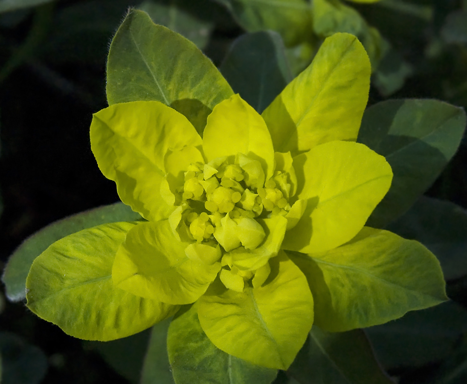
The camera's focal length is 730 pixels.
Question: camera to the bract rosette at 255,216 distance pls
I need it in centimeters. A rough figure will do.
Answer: That's 11 centimeters.

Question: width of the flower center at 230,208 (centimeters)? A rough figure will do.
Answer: 2 centimeters wide.

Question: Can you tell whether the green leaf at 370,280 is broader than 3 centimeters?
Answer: no

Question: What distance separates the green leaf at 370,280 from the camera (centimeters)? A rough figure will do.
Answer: Somewhere near 11 centimeters.

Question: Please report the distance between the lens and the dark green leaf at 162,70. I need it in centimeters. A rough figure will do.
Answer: Looks like 12 centimeters.

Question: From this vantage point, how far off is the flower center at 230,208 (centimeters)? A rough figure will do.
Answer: Estimated at 11 centimeters.

